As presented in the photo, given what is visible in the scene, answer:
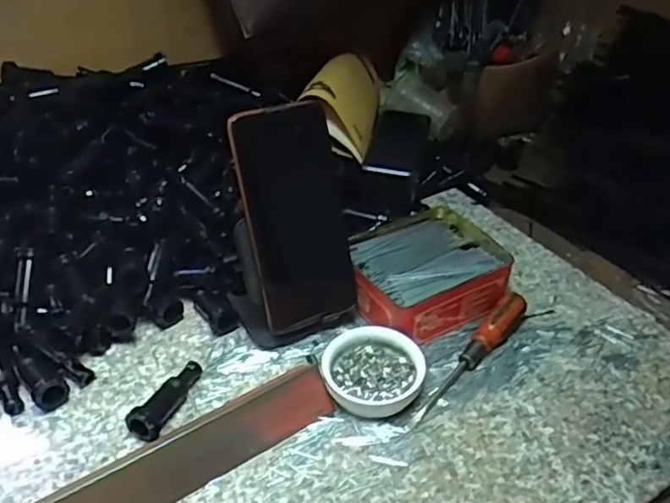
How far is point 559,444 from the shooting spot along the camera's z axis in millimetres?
434

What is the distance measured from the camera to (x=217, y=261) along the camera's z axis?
55.6 centimetres

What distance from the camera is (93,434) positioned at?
0.435 meters

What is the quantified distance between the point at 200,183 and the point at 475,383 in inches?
12.63

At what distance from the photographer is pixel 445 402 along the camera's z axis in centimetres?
46.0

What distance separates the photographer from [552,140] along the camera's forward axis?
0.832 meters

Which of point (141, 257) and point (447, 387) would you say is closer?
point (447, 387)

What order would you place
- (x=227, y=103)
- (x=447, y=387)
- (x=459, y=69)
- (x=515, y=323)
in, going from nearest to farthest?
(x=447, y=387) → (x=515, y=323) → (x=227, y=103) → (x=459, y=69)

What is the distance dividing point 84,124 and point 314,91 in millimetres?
225

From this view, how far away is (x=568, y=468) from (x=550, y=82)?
60.6cm

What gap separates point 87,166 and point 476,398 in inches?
15.23

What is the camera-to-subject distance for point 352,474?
41.2 centimetres

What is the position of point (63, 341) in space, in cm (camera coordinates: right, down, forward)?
(-20.0, 6.6, 46.1)

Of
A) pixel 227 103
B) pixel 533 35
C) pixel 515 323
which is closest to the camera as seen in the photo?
pixel 515 323

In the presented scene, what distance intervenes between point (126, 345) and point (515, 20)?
2.197 ft

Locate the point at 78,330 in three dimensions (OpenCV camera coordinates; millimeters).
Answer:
(-199, 61, 485)

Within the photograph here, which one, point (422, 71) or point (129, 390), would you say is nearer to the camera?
point (129, 390)

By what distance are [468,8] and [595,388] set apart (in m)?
0.507

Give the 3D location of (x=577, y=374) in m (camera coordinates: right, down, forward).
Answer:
(0.188, 0.096, 0.487)

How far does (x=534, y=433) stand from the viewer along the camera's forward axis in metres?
0.441

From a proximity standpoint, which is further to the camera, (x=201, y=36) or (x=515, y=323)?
(x=201, y=36)

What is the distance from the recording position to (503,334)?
19.64 inches

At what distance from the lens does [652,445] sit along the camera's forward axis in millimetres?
432
